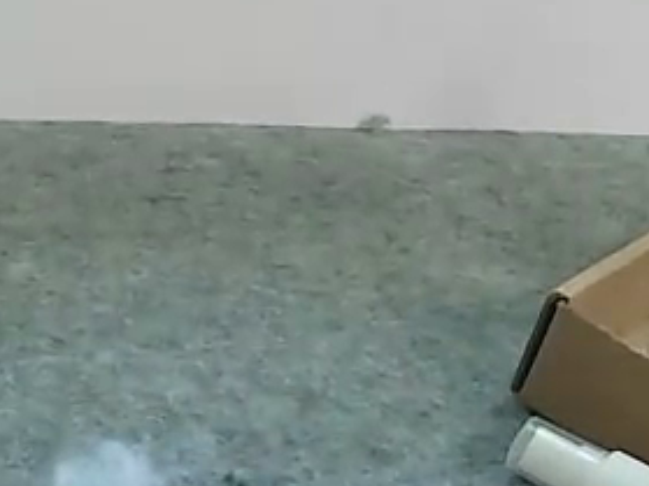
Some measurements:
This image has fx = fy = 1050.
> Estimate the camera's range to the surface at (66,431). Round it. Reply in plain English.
That's 11 inches.
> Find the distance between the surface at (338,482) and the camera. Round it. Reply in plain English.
Around 12 inches.
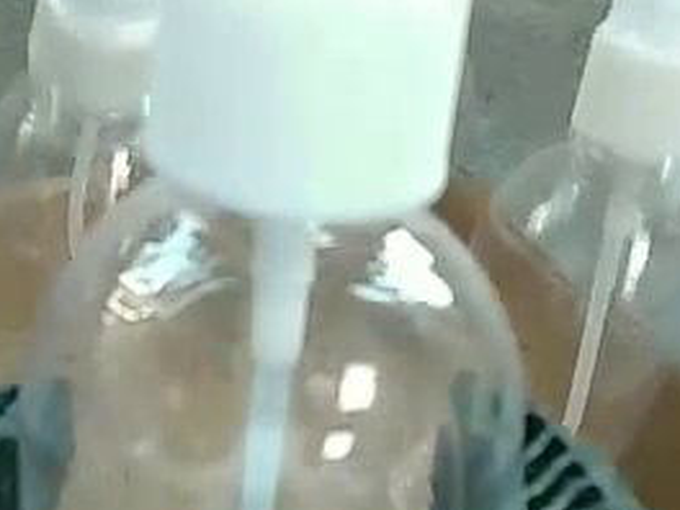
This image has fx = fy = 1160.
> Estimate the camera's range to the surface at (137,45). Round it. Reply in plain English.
That's 7 inches.
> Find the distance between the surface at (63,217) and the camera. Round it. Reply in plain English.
Around 8 inches.
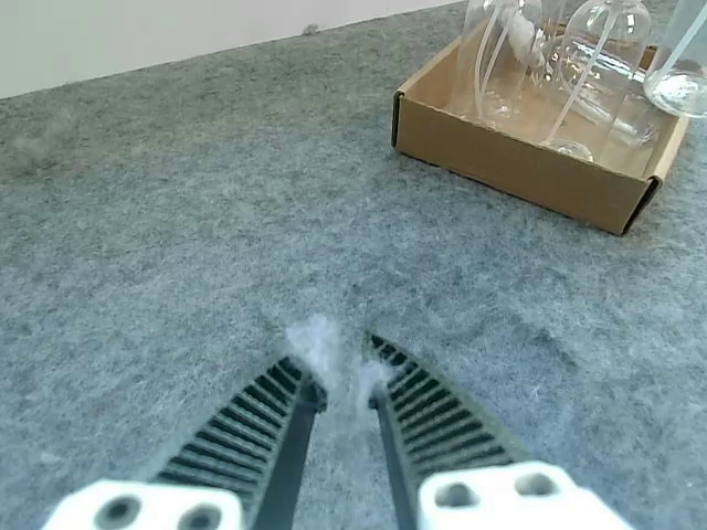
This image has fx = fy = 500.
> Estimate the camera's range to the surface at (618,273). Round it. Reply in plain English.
That's 10 inches.
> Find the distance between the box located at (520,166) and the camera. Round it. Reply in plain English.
Around 11 inches.
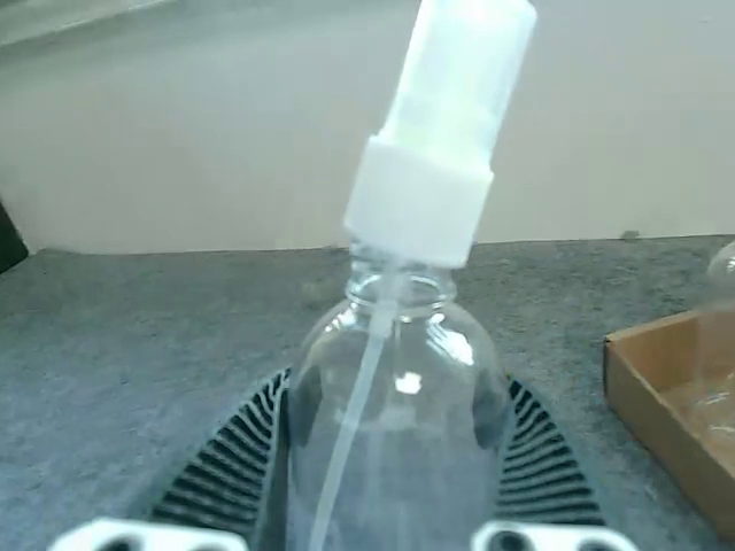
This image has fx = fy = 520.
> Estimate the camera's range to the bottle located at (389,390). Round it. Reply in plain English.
That's 4 inches.
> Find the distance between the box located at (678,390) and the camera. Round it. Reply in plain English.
Around 10 inches.
